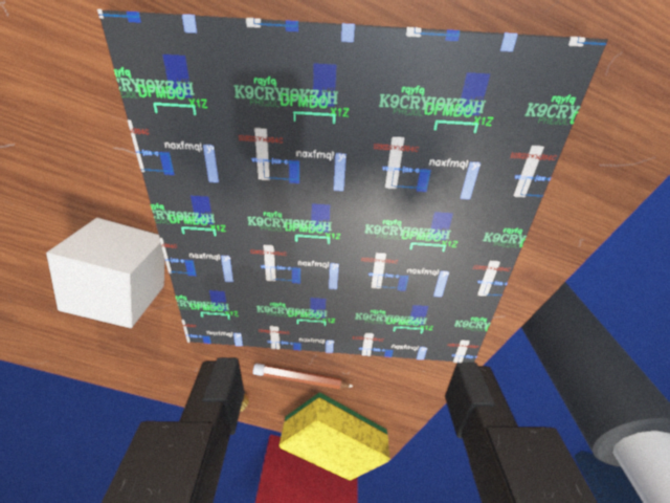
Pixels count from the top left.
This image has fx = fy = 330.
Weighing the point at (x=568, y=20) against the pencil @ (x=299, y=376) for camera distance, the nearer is the point at (x=568, y=20).
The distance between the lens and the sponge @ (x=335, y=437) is 33.5 cm.
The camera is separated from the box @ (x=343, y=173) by 20.1 cm.
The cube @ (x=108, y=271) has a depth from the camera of 21.3 cm.
